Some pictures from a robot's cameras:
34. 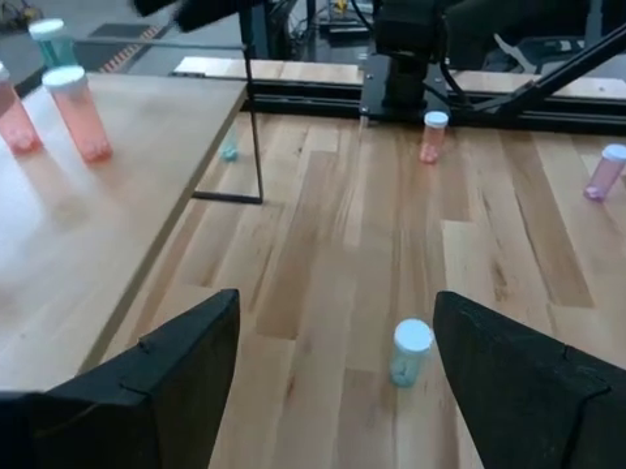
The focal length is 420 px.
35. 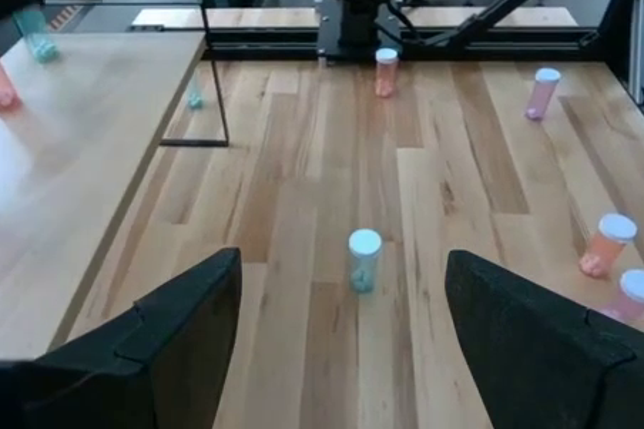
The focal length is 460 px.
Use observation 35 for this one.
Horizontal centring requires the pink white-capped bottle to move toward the left.
